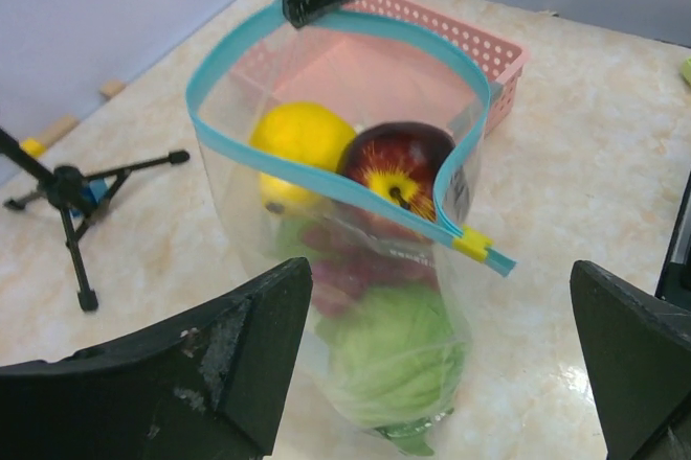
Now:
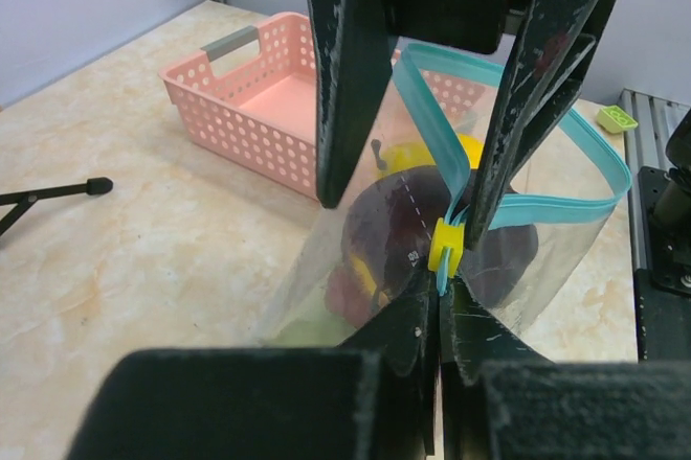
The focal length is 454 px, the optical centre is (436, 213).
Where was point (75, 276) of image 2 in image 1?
[157, 234]
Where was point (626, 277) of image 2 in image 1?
[653, 271]
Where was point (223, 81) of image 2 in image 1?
[278, 53]
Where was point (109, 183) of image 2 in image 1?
[186, 154]
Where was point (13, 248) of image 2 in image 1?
[121, 208]
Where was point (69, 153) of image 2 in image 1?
[165, 125]
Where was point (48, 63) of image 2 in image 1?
[159, 40]
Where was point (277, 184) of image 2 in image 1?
hidden
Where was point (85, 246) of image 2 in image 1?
[166, 209]
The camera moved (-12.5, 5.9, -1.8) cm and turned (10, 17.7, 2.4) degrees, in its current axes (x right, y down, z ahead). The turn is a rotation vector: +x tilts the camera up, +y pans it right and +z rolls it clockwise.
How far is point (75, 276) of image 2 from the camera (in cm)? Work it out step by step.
Match in image 1: (157, 234)
Lens distortion: small
With the camera's turn undone = (157, 234) rotated by (-10, -17.7, -2.4) degrees = (-103, 355)
Shift in x = -103 - 75 = -178 px
Pixels from centre = -103 - 436 = -539 px
Depth = (focal length * move right - pixels from centre * move ahead) / shift = (454 * (-12.5) - (-539) * (-1.8)) / (-178) = (-5675 - 970.2) / (-178) = -6645.2 / (-178) = 37.3 cm
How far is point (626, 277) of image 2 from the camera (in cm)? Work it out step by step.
Match in image 1: (653, 271)
Lens distortion: small
With the camera's turn undone = (653, 271) rotated by (-10, -17.7, -2.4) degrees = (506, 339)
Shift in x = 506 - 626 = -120 px
Pixels from centre = 506 - 436 = 70 px
Depth = (focal length * move right - pixels from centre * move ahead) / shift = (454 * (-12.5) - 70 * (-1.8)) / (-120) = (-5675 - (-126)) / (-120) = -5549 / (-120) = 46.2 cm
